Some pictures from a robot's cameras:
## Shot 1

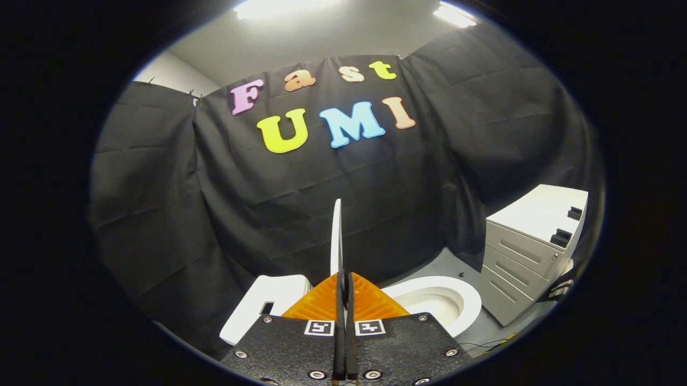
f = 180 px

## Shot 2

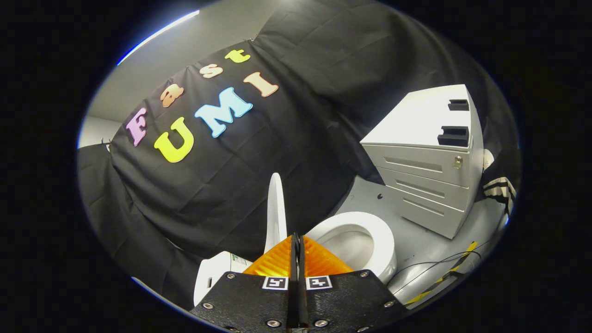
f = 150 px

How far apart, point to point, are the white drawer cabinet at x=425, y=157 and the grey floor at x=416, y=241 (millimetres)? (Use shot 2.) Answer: I'd say 549 millimeters.
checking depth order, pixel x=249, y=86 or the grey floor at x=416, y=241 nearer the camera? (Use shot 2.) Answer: The nearer one is the grey floor at x=416, y=241.
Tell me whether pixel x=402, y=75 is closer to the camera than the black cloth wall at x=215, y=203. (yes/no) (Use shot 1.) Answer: No
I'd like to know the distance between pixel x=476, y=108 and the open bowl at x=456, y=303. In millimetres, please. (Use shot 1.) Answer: Just about 1204 millimeters.
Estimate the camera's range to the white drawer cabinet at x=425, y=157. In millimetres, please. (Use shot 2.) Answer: Roughly 262 millimeters from the viewpoint.
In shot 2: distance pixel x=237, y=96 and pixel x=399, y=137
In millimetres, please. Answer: About 1053 millimeters.
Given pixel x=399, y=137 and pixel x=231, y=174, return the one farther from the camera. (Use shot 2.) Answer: Pixel x=231, y=174 is more distant.
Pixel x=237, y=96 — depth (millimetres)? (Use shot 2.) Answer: Roughly 902 millimeters from the viewpoint.
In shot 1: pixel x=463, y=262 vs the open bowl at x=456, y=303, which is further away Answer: It would be pixel x=463, y=262.
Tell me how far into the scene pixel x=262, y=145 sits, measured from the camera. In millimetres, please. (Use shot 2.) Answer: 974 millimeters.
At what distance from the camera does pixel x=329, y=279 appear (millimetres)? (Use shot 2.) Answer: 63 millimeters from the camera.
